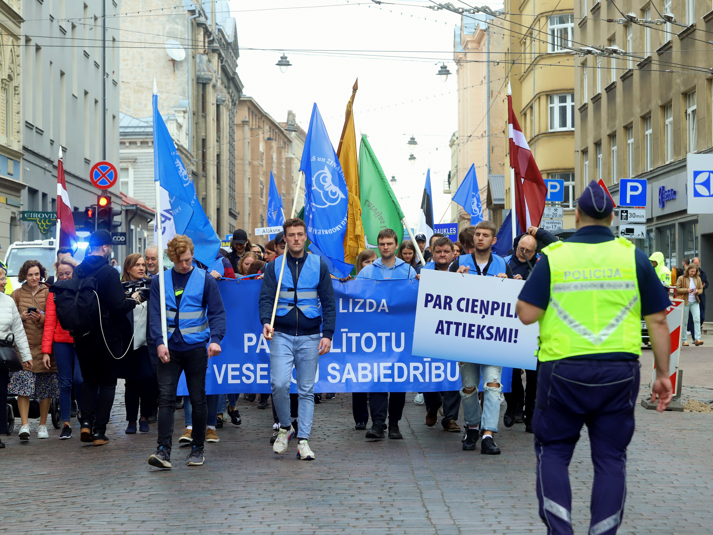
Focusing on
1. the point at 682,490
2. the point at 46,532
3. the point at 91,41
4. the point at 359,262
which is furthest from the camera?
the point at 91,41

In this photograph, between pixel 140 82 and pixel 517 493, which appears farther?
pixel 140 82

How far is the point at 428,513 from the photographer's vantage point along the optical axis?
6259 mm

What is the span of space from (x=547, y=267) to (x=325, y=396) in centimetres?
838

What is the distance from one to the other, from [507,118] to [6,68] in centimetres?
2190

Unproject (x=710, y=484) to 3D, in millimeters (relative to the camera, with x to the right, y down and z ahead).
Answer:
(2565, 1573, 7197)

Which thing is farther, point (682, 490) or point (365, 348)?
point (365, 348)

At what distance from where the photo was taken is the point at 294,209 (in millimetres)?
8742

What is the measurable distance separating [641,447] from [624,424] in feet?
13.5

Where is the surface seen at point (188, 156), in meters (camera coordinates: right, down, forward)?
(-11.96, -7.93, 70.24)

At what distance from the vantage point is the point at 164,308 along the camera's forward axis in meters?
7.90

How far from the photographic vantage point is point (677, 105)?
27.0 meters

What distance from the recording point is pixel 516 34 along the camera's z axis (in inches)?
1839

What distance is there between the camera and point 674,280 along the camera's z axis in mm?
25377

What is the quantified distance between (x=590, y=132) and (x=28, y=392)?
29975 mm

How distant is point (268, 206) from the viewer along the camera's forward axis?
82.9ft

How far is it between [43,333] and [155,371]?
1940mm

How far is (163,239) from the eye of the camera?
31.2 ft

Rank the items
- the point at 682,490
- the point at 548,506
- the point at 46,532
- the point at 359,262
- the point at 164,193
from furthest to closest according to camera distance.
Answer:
the point at 359,262
the point at 164,193
the point at 682,490
the point at 46,532
the point at 548,506

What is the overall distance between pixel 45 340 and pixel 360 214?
3417mm

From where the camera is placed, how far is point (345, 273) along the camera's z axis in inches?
397

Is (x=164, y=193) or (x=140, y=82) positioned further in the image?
(x=140, y=82)

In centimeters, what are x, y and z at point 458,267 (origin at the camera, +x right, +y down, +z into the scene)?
(94, 0, 916)
